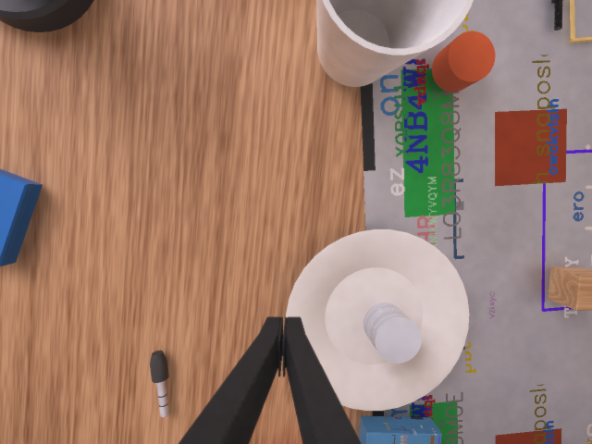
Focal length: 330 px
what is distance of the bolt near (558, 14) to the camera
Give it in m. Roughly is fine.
The bolt near (558, 14) sits about 0.25m away.
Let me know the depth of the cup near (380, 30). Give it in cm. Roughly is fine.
24cm from the camera.
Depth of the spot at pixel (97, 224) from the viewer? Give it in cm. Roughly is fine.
The depth is 25cm.
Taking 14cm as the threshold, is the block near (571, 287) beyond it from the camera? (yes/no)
Yes
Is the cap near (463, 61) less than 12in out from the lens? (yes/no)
Yes
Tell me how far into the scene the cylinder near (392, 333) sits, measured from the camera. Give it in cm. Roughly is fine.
About 23cm from the camera.
